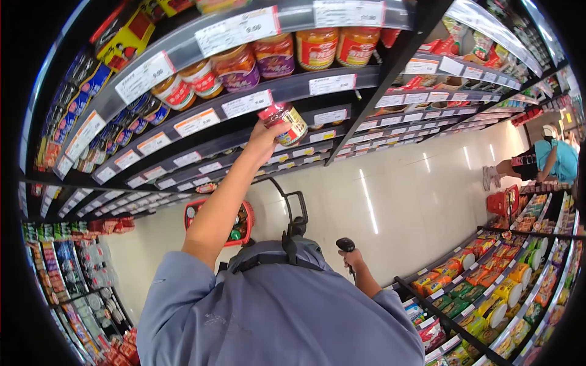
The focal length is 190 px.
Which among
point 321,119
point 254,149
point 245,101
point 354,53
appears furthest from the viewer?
point 321,119

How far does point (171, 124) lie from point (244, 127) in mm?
207

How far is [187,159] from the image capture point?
483 millimetres

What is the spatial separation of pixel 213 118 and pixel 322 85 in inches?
8.70

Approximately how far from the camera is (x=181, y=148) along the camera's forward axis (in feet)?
1.456

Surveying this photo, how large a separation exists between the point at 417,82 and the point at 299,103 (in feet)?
1.105

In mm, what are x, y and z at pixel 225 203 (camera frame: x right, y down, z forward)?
(-164, 42, 356)

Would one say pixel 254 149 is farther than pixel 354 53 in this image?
Yes

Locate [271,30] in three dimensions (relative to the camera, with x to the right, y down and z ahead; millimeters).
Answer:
(-40, -174, 158)

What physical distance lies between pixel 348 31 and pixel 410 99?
0.344 m

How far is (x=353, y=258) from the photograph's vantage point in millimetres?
644

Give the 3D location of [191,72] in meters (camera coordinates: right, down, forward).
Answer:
(-0.180, -0.172, 0.216)

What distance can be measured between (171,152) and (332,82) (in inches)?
18.76

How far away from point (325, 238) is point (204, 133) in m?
1.122

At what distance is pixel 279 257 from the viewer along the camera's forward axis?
15.85 inches

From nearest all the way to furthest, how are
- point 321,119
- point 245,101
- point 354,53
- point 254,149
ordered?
1. point 354,53
2. point 245,101
3. point 254,149
4. point 321,119

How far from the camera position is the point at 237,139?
493 millimetres

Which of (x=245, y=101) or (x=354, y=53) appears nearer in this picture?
(x=354, y=53)

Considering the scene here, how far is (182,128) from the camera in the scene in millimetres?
311

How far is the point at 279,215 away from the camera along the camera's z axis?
141.4cm

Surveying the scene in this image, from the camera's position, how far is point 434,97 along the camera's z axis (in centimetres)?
46.3

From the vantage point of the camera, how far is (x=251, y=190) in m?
1.379
